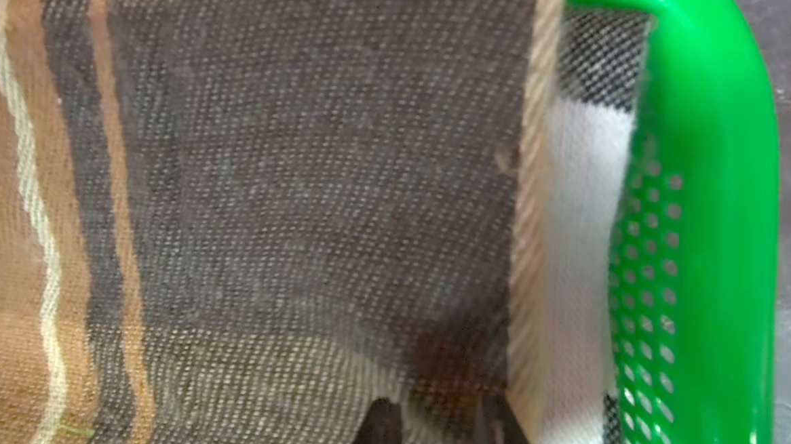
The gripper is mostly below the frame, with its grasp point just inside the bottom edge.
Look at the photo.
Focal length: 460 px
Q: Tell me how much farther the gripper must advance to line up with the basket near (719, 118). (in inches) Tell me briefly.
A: The basket near (719, 118): 1.7 in.
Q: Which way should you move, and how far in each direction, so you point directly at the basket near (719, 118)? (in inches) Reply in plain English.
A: Needs 2.7 in to the right and 1.9 in up to point at the basket near (719, 118).
